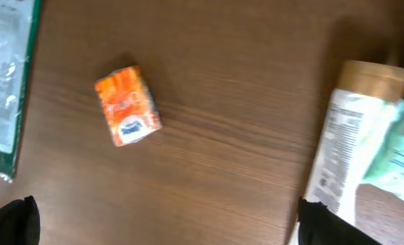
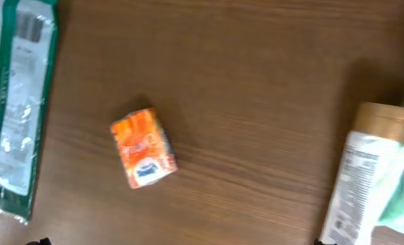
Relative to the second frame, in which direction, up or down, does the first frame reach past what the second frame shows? down
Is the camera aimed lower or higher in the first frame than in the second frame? lower
